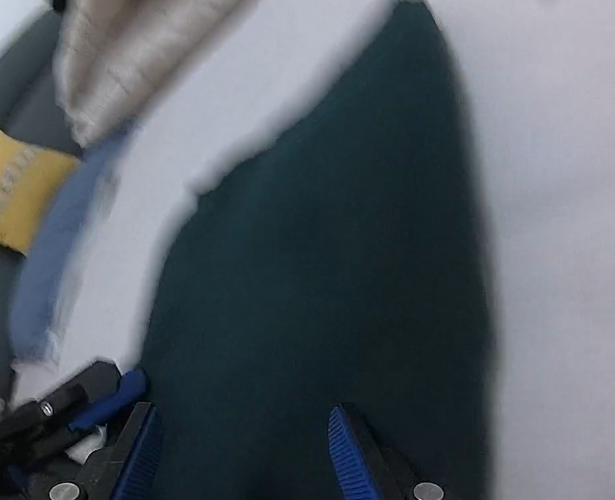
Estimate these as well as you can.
the depth at the spot at pixel (x=86, y=165)? No need to be exact.
Answer:
1183mm.
Find the depth of the spot at pixel (x=563, y=322). No need to be exact.
Answer:
About 133mm.
How far away from the viewer does the spot at pixel (x=3, y=275) sit? No need to be exact.
Answer:
Somewhere near 1156mm.
Depth of the spot at pixel (x=604, y=315) from the viewer? No need to be exact.
Answer:
Roughly 121mm from the viewpoint.
Please tell me the depth of the spot at pixel (x=305, y=32) as seen from the camera. No need to be exact.
Answer:
469mm.
